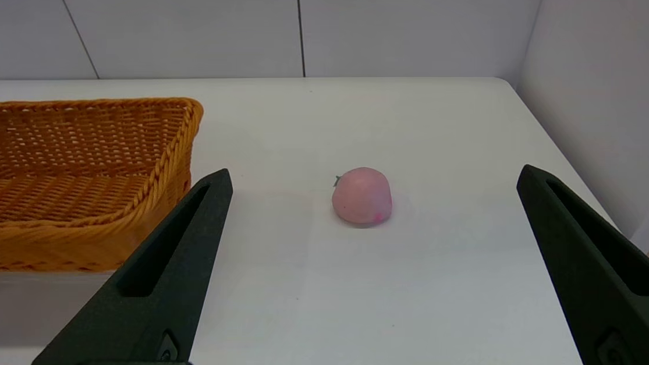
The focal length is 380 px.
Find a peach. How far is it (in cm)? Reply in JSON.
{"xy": [362, 195], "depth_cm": 38.1}
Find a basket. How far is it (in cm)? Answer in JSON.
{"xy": [82, 175], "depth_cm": 47.1}
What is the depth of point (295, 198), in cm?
44.6
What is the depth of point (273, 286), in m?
0.35
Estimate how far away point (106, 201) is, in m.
0.43
